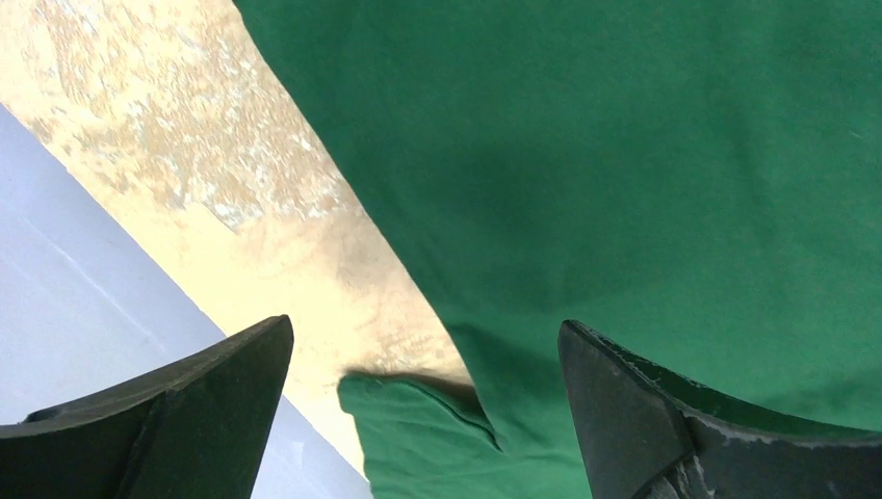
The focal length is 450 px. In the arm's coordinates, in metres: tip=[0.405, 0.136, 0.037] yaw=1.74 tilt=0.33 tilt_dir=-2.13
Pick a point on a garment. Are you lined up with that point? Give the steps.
Garment: at (607, 156)
Going straight down, the gripper lands at: (441, 284)
Error right in the image ≈ 0.047 m
Error up in the image ≈ 0.056 m
Image right, in the arm's axes = (cos(yaw), sin(yaw)) = (cos(1.74), sin(1.74)) = (-0.168, 0.986)
Image up, in the arm's axes = (-sin(yaw), cos(yaw)) = (-0.986, -0.168)
Move = error right × image right + error up × image up = 0.047 × (-0.168, 0.986) + 0.056 × (-0.986, -0.168) = (-0.063, 0.037) m
Target = tip + move = (0.405, 0.136) + (-0.063, 0.037) = (0.342, 0.173) m
Length of the move = √((-0.063)² + 0.037²) = 0.073 m
Lined up (within 0.02 m)? 0.073 ≥ 0.02, so no
